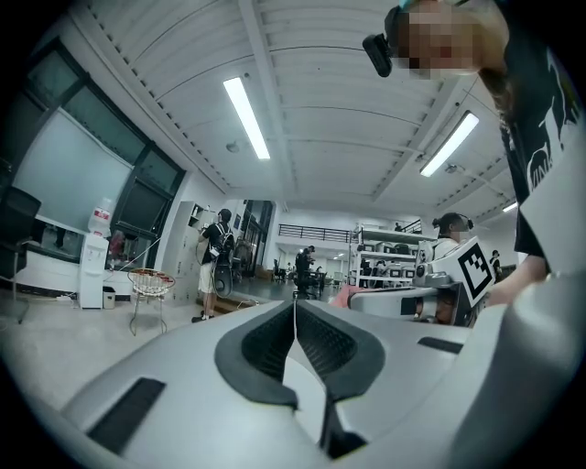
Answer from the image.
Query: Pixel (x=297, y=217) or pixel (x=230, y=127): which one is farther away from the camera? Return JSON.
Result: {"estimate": "pixel (x=297, y=217)"}
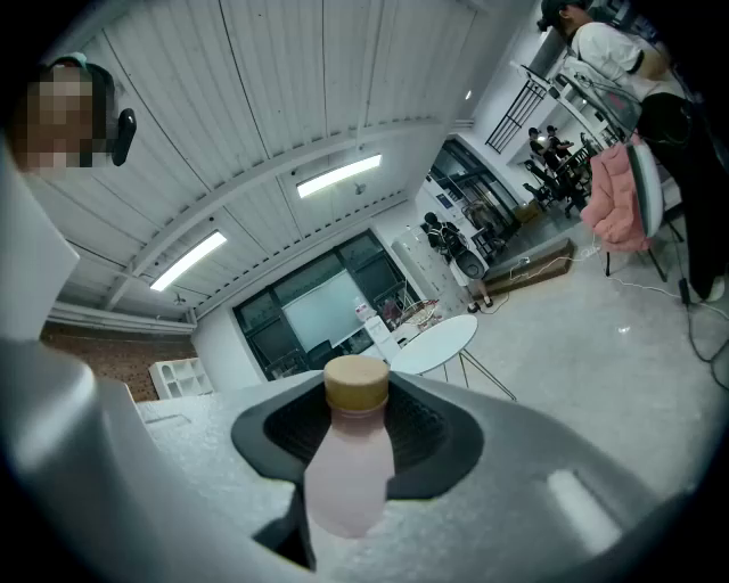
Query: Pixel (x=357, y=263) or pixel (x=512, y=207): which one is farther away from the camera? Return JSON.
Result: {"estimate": "pixel (x=512, y=207)"}
